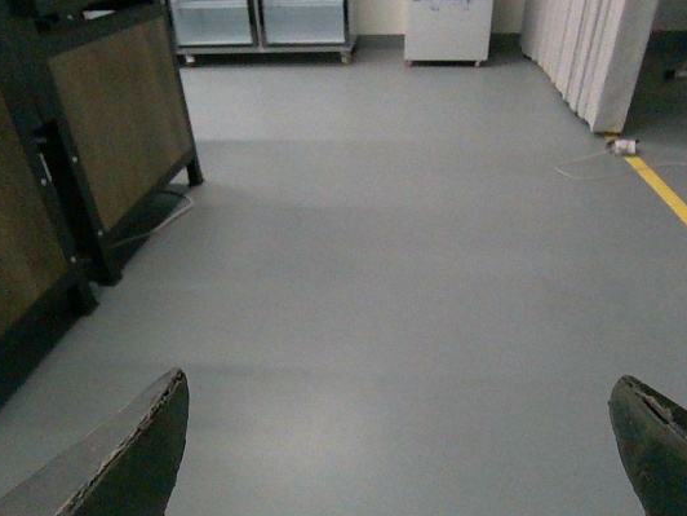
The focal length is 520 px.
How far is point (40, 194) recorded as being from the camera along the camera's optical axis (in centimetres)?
107.2

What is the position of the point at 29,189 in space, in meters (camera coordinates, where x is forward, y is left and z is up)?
(1.044, 0.629, 0.137)

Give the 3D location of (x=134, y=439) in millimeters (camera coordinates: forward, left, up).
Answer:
(78, 32, -28)

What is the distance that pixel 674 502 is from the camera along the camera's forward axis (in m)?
0.079

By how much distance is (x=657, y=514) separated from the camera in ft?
0.271

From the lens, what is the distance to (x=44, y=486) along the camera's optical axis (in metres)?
0.067

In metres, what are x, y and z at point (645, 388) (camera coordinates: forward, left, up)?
(0.089, -0.054, -0.023)

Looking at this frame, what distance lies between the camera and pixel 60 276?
3.702ft

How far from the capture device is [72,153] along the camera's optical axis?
114.5cm

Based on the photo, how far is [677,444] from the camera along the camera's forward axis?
7.8cm

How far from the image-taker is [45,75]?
42.74 inches

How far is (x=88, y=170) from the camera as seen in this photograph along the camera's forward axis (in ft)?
3.983
